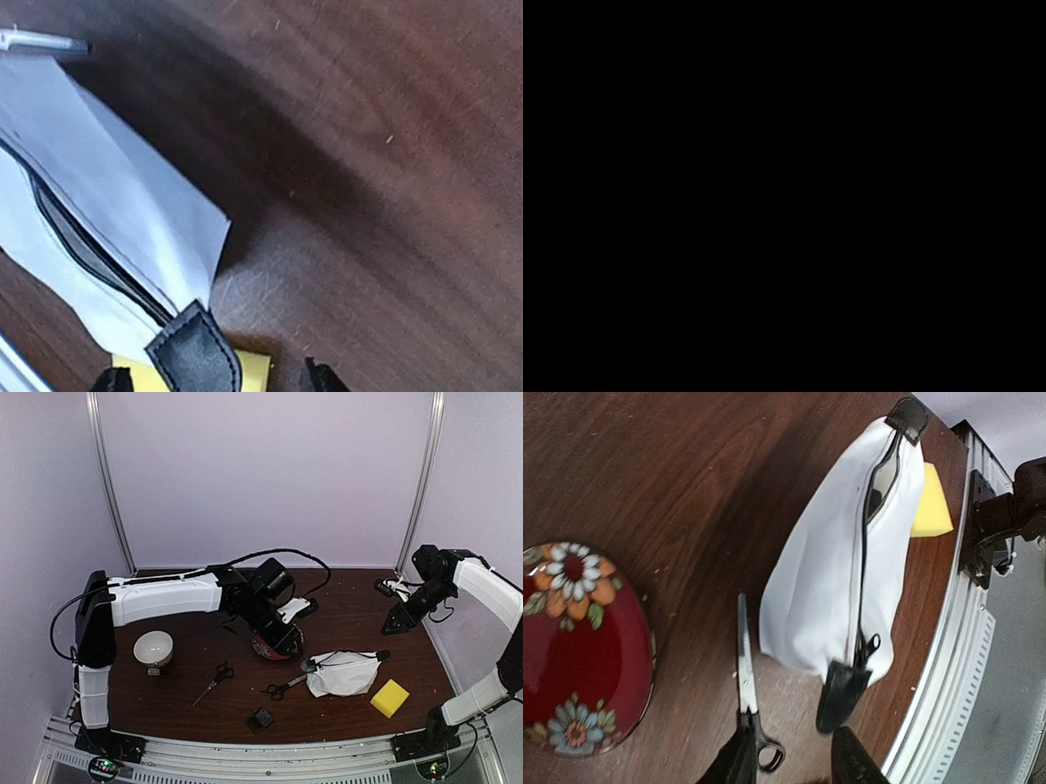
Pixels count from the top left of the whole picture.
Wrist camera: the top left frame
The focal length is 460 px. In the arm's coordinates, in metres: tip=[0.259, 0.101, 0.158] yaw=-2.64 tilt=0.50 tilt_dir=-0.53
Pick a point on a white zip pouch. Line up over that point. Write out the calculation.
White zip pouch: pixel (39, 146)
Going straight down, the gripper lands at: (290, 248)
Gap right in the image ~ -0.079 m
Gap up in the image ~ 0.055 m
Image right, in the arm's axes = (cos(yaw), sin(yaw)) = (cos(-2.64), sin(-2.64)) = (-0.877, -0.481)
Image up, in the arm's axes = (-sin(yaw), cos(yaw)) = (0.481, -0.877)
Move = gap right * image right + gap up * image up = -0.079 * (-0.877, -0.481) + 0.055 * (0.481, -0.877) = (0.096, -0.010) m
Goal = tip + move = (0.259, 0.101) + (0.096, -0.010) = (0.355, 0.091) m
Distance to move = sqrt(0.096**2 + (-0.010)**2) = 0.097 m
Lined up to begin with (within 0.02 m)? 0.097 >= 0.02, so no
